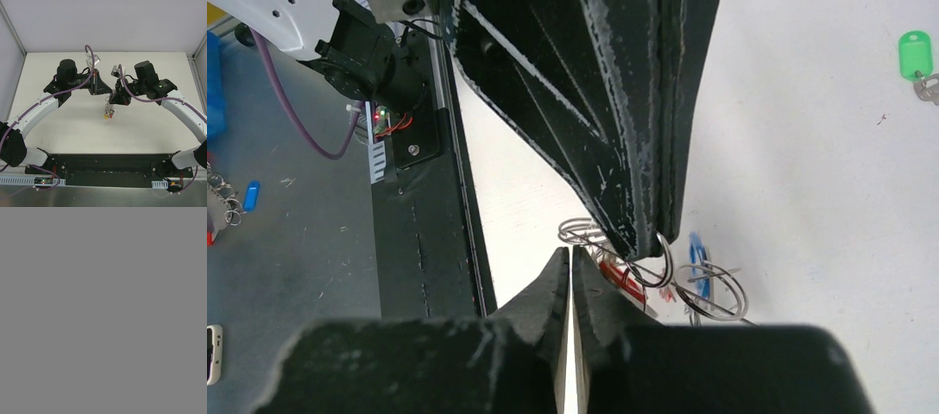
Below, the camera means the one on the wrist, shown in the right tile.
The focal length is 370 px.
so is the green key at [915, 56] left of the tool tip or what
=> no
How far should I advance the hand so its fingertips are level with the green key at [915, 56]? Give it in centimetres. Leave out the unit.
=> 23.5
